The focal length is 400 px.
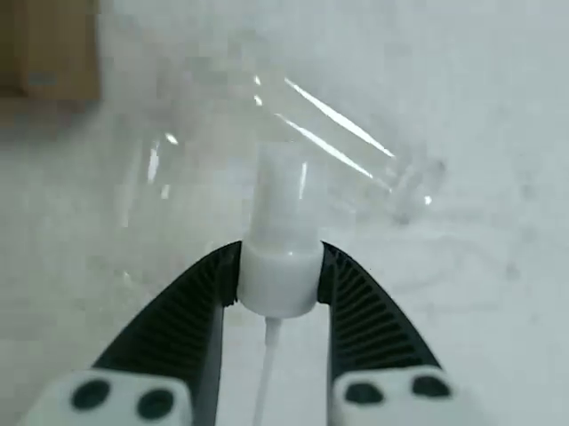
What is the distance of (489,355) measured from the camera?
22.9 cm

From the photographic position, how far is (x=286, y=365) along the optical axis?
8.83 inches

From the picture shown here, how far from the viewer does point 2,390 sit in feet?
0.72

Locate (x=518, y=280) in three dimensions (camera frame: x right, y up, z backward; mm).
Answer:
(124, -36, -219)

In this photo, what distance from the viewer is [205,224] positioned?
0.20 m

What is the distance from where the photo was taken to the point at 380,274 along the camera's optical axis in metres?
0.21

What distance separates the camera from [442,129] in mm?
200

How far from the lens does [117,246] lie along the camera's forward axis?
0.20 m

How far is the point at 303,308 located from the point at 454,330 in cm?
13.6

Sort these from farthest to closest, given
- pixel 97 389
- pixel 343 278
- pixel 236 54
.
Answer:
1. pixel 236 54
2. pixel 343 278
3. pixel 97 389

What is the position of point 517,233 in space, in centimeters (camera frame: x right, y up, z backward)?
(12.0, -1.1, -21.4)

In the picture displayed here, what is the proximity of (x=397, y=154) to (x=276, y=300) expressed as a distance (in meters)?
0.11

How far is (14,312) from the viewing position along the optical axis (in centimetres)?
21.0

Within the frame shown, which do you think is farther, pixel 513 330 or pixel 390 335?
pixel 513 330

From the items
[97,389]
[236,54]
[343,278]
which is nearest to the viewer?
[97,389]

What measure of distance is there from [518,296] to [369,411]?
0.614 ft

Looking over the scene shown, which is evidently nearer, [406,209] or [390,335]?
[390,335]

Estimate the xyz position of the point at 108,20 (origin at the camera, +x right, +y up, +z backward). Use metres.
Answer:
(-0.082, 0.086, -0.180)

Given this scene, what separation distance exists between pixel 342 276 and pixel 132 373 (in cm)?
6.2

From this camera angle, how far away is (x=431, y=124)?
0.652 feet

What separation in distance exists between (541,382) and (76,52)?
29.6 cm

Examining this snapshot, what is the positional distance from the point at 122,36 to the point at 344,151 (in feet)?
0.38

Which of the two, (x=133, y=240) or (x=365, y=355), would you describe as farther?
(x=133, y=240)
